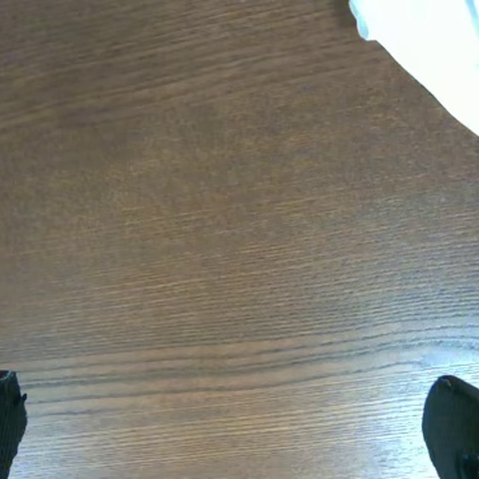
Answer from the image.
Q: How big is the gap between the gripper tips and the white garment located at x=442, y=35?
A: 0.226 m
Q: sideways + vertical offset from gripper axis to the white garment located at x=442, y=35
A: 0.115 m right, 0.075 m up
